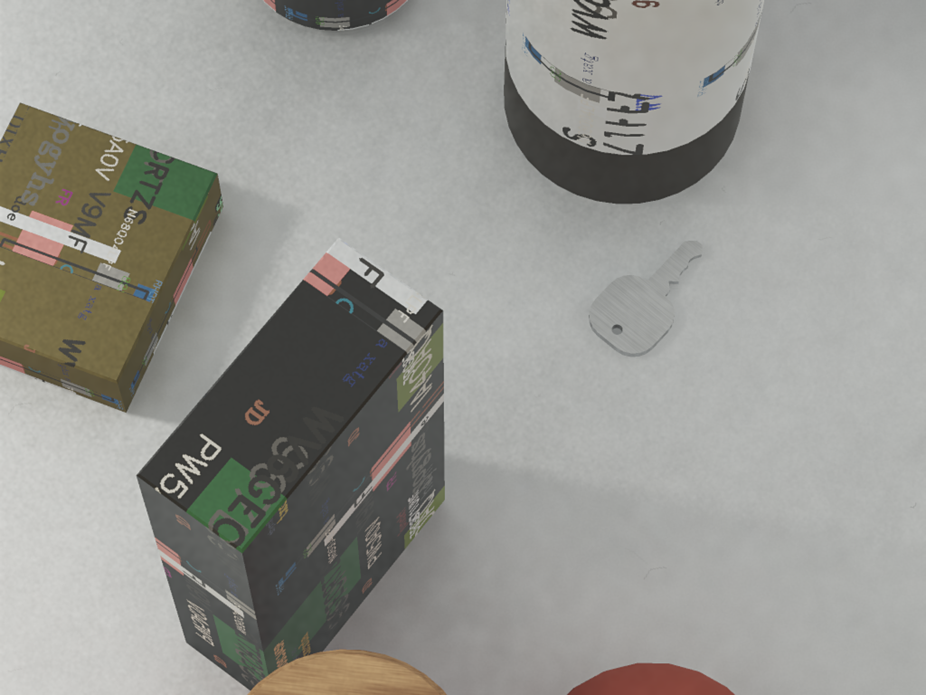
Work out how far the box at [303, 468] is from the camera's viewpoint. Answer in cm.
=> The box at [303, 468] sits about 80.9 centimeters away.
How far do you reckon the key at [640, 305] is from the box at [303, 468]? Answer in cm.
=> Looks like 23.2 centimeters.
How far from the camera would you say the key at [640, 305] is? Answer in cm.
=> 100.7 centimeters, roughly.
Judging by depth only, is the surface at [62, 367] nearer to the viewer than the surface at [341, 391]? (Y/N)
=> N
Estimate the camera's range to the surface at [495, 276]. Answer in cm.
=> About 101.5 centimeters.
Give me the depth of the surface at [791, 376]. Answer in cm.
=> Roughly 100.0 centimeters.
